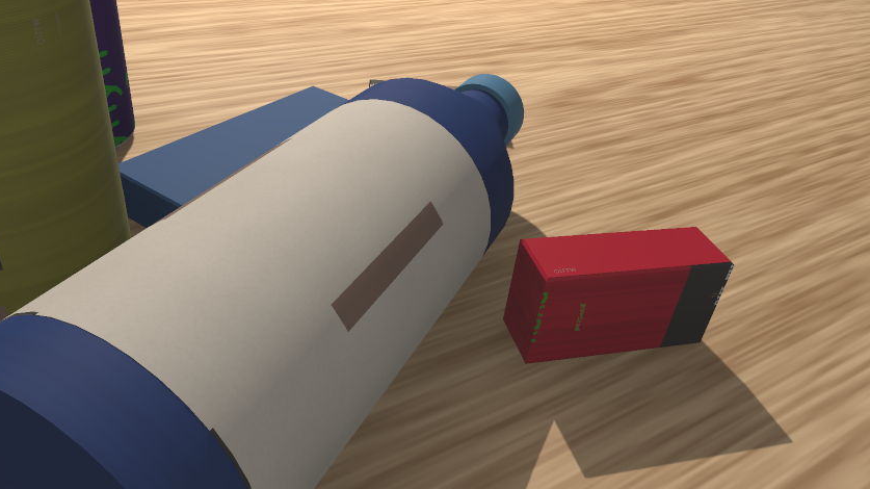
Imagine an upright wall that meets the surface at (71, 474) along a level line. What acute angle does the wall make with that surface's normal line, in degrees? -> 90°
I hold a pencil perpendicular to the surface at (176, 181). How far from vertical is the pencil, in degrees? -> 0°
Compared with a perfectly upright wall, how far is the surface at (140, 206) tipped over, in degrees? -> 0°
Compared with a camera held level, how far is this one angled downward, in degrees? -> 35°
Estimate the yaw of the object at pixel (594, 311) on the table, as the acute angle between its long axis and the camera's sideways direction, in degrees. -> 15°
